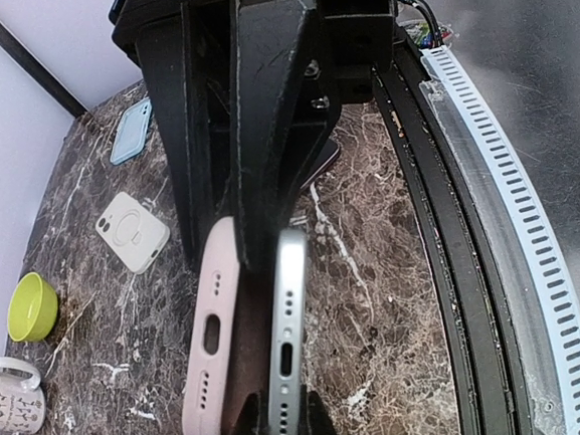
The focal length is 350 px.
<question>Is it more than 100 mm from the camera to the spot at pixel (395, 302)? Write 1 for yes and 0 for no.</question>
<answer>1</answer>
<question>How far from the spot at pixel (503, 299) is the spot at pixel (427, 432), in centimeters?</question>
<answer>~12.6 cm.</answer>
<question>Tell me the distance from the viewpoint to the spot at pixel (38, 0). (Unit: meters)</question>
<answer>~0.540 m.</answer>
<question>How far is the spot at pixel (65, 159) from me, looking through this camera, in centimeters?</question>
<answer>~66.9 cm.</answer>
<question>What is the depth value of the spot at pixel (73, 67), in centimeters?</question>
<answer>~72.4 cm.</answer>
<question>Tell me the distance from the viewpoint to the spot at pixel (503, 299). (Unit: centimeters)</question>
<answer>~25.1 cm.</answer>
